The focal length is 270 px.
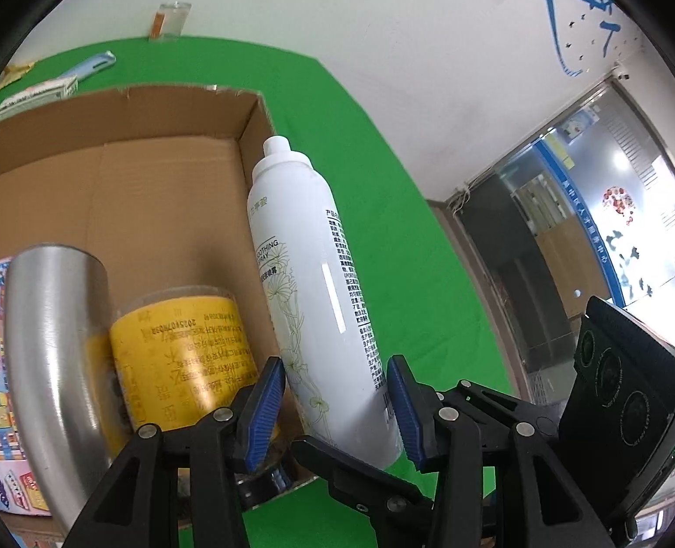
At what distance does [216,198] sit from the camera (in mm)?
260

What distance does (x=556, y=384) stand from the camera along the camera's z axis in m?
1.82

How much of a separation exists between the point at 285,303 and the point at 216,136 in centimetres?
28.8

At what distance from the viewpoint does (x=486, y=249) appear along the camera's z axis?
2.35 m

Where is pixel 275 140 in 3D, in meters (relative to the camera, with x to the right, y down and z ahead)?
(-0.036, -0.080, 0.144)

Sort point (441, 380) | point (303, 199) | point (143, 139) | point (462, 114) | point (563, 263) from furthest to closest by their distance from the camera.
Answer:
point (563, 263) → point (462, 114) → point (441, 380) → point (143, 139) → point (303, 199)

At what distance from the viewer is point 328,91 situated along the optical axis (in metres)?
0.56

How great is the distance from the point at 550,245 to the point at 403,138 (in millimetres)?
1628

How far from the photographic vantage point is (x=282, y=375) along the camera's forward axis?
105mm

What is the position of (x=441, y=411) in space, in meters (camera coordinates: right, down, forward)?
(0.031, 0.041, 0.069)

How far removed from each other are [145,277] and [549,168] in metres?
2.67

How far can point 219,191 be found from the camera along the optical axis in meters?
0.26

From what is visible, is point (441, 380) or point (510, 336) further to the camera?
point (510, 336)

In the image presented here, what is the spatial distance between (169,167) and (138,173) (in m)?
0.04

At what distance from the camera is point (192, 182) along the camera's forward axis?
0.25m

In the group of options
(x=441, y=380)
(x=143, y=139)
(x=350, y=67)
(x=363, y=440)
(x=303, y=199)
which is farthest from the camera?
(x=350, y=67)

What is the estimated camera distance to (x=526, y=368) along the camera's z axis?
6.848 feet

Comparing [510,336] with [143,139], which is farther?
[510,336]

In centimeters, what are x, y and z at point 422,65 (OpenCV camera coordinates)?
(36.8, -91.9, 87.8)

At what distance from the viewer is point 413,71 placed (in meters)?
0.90

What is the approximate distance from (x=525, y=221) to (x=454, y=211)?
74.2cm

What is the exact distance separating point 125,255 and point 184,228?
64 millimetres

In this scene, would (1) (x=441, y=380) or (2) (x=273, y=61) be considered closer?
(1) (x=441, y=380)
